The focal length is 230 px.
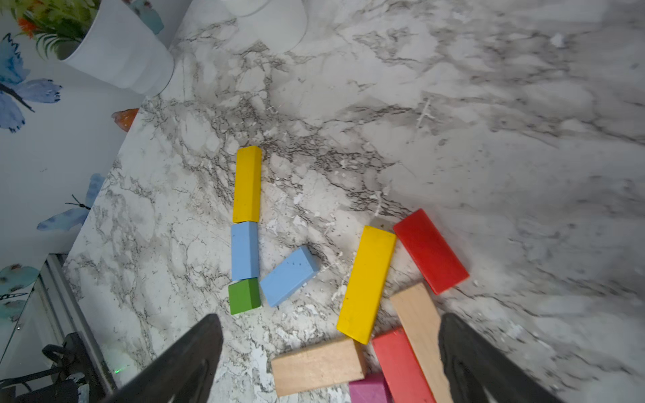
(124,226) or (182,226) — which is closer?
(182,226)

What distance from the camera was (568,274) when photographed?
0.160 metres

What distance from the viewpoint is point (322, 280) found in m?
0.233

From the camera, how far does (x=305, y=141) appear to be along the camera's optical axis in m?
0.275

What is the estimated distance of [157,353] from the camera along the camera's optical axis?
0.998 feet

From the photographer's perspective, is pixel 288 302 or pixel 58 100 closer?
pixel 288 302

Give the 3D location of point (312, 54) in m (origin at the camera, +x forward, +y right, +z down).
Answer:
(0.298, -0.014, -0.178)

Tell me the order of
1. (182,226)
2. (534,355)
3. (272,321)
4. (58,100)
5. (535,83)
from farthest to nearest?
(58,100) → (182,226) → (272,321) → (535,83) → (534,355)

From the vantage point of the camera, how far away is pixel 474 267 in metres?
0.183

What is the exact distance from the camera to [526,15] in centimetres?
20.7

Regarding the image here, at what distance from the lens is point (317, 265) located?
23.7 cm

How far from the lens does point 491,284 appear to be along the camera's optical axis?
17.6cm

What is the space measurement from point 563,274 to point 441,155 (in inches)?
4.64

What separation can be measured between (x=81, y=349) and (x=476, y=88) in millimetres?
636

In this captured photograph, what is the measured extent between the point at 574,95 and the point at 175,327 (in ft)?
1.569

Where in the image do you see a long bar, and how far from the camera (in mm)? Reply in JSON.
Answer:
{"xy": [246, 185], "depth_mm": 278}

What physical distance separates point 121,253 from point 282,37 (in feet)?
1.352

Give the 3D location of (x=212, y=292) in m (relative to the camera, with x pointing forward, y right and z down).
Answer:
(0.287, -0.142, 0.109)
